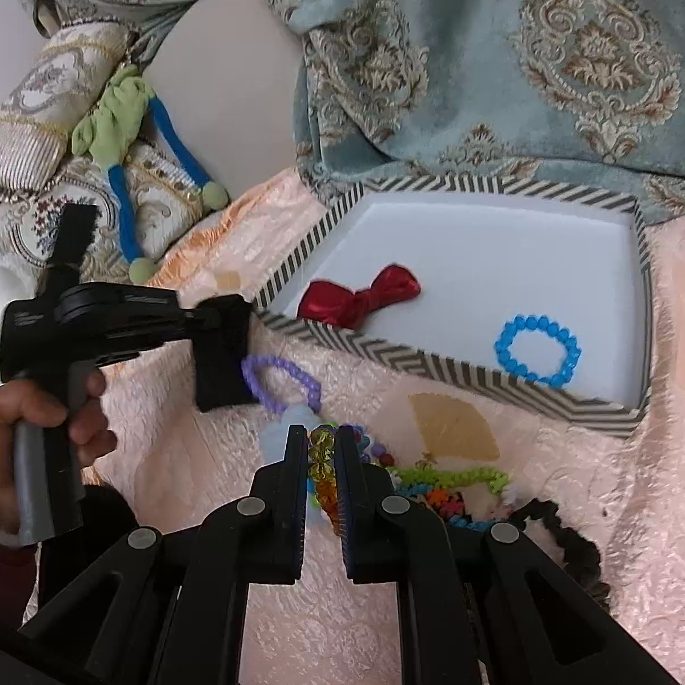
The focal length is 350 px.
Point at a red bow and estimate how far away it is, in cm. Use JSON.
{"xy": [327, 301], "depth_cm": 30.7}
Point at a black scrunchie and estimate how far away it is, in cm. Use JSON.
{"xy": [581, 555], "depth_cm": 10.6}
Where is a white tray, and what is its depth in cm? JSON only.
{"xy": [492, 250], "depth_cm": 28.7}
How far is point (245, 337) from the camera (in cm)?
30.8
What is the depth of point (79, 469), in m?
0.17
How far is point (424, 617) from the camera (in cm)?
4.3
